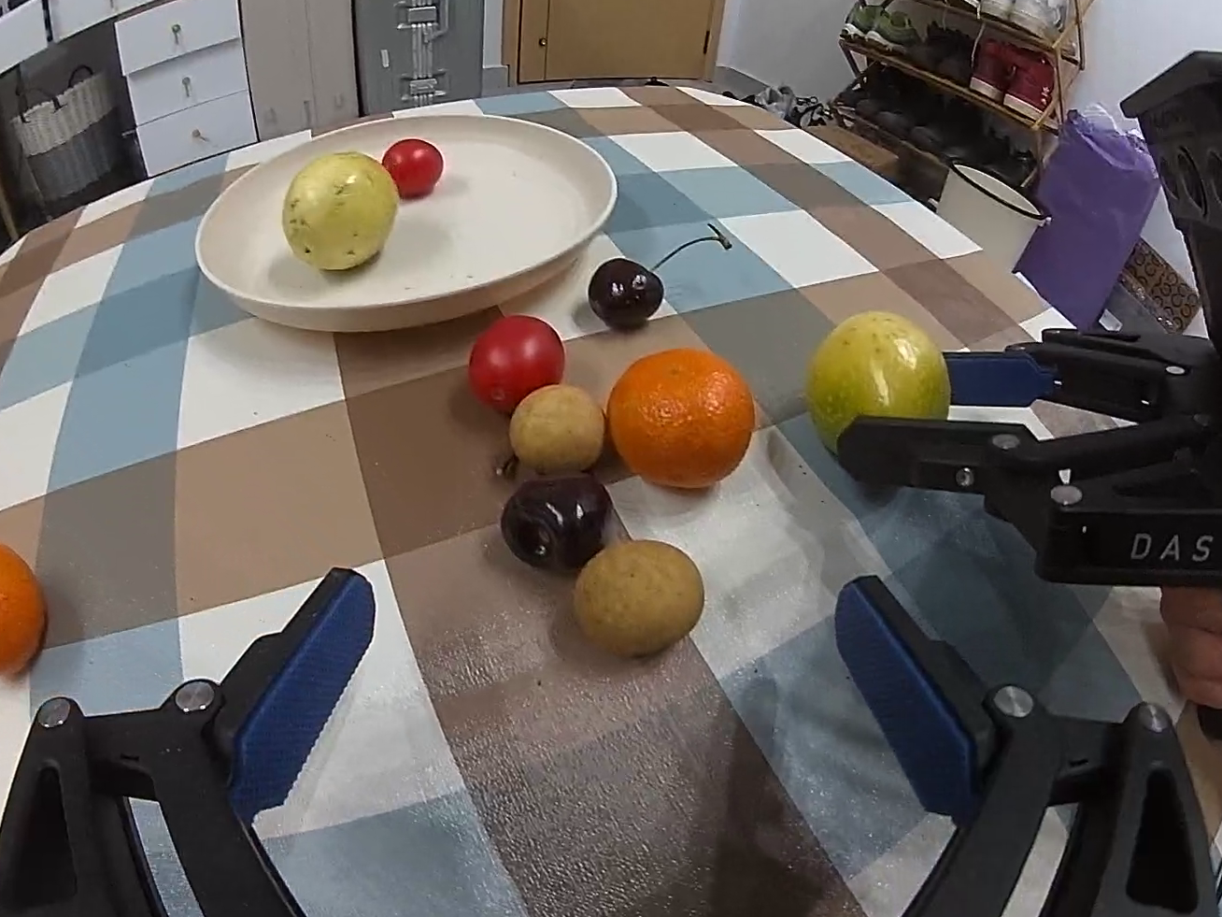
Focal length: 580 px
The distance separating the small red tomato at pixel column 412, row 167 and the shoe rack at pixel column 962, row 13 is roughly 176.7 cm.
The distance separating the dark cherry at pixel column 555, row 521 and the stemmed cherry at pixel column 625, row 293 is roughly 12.1 cm.
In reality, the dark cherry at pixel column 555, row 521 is 3.2 cm wide.
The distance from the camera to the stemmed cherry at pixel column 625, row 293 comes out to 24.6 cm.
